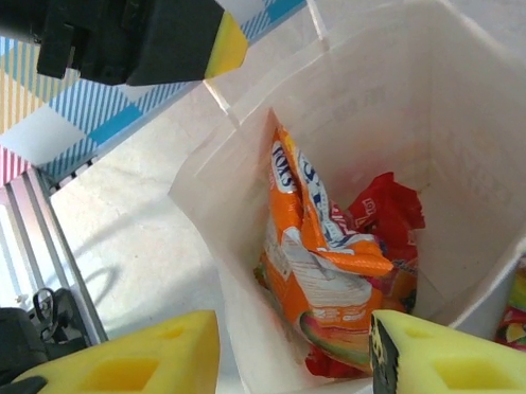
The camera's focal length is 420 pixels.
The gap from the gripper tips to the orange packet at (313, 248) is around 12.9 centimeters.
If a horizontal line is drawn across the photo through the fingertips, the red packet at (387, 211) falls above it.
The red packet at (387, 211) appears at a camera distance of 34.5 centimeters.
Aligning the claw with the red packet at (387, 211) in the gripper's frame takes 8.1 centimeters right and 10.7 centimeters down.
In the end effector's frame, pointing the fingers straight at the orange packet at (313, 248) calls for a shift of 1.2 centimeters right and 6.0 centimeters down.
